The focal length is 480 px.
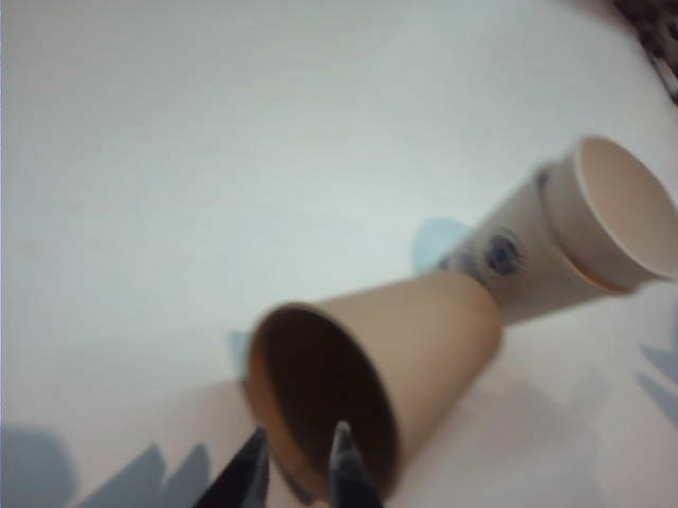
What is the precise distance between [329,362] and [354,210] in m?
0.10

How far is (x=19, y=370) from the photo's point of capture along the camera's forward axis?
0.16 m

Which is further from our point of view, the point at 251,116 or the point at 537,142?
the point at 537,142

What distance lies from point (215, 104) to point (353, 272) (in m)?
0.12

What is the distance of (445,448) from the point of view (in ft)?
0.76

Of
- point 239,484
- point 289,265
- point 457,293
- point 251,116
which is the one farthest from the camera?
point 251,116

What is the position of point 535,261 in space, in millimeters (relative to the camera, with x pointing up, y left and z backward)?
(-3, -83, -213)

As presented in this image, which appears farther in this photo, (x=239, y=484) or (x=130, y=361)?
(x=130, y=361)

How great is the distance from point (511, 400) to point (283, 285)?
5.59 inches

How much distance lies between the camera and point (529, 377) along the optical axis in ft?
0.92

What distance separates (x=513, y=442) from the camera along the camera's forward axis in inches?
9.92

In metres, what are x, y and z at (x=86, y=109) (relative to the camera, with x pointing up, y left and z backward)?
(0.068, 0.122, -0.226)

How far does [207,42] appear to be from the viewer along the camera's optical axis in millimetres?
287

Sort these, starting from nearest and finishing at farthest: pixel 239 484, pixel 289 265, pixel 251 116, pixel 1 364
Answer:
pixel 239 484, pixel 1 364, pixel 289 265, pixel 251 116

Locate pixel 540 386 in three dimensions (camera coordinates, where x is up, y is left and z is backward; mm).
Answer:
(-77, -112, -282)

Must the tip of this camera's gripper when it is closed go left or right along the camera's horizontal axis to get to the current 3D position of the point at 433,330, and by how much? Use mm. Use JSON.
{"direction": "right", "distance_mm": 41}

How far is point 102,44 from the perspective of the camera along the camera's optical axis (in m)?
0.25

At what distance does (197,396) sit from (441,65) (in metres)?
0.34

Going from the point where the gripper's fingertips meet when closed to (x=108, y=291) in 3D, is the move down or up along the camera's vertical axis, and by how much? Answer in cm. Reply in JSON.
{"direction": "up", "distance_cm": 2.4}

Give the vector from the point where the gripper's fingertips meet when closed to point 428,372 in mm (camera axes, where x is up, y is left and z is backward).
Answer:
(-2, -37, -69)

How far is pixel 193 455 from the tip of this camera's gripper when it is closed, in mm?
101

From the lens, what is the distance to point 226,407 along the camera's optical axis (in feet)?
0.62

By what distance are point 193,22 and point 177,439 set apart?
0.781 feet

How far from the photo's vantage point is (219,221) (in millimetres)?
231

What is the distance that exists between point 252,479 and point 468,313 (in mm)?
139

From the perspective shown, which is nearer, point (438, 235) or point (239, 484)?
point (239, 484)

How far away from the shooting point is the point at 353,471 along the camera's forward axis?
3.26 inches
